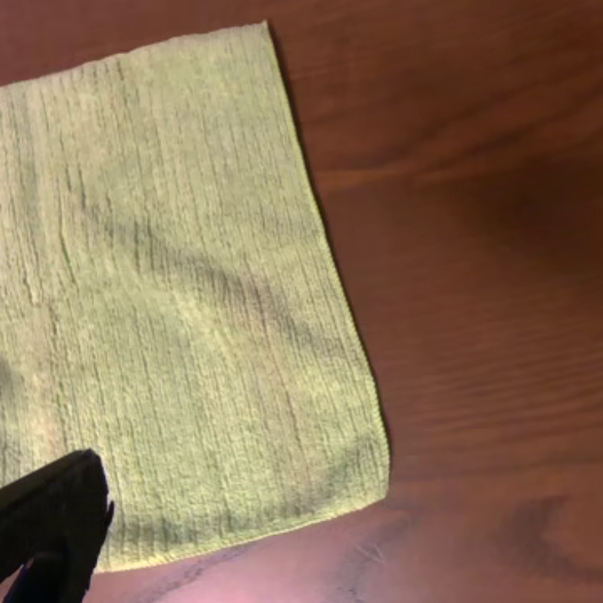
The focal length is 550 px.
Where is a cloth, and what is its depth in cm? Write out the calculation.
Location: (94, 302)
Edges: (6, 88), (137, 564)
Span in pixels = sqrt((137 - 6)**2 + (564 - 88)**2) = 494 px
Actual span ~ 30.2 cm
Depth = focal length * actual span / span in pixels = 550 * 30.2 / 494 = 33.6 cm
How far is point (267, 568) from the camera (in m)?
0.283
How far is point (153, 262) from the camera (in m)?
0.316
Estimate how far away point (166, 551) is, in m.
0.289
